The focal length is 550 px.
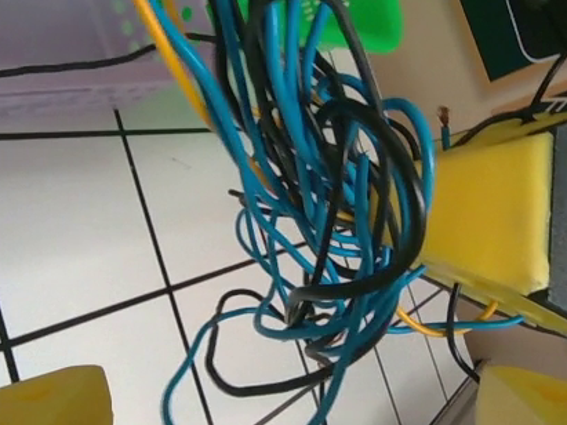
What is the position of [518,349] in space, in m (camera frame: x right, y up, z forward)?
(0.281, -0.164, 0.656)

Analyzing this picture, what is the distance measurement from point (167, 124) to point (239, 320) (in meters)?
0.140

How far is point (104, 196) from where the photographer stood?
31.1cm

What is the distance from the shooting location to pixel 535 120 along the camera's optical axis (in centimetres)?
13.5

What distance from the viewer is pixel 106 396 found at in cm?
9.5

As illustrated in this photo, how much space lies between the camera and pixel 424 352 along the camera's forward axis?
0.550 m

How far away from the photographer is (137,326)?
30.5cm

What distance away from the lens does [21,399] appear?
7.9cm

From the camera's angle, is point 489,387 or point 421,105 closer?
point 489,387

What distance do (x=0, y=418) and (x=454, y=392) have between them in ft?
1.904

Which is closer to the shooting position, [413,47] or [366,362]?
[366,362]

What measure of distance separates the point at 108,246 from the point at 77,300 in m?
0.036

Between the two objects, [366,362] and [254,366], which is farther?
[366,362]

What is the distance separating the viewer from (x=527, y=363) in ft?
2.139

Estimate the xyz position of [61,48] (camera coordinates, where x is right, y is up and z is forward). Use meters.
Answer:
(-0.130, 0.096, 0.315)

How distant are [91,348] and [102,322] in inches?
0.58

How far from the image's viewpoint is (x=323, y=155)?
9.6cm
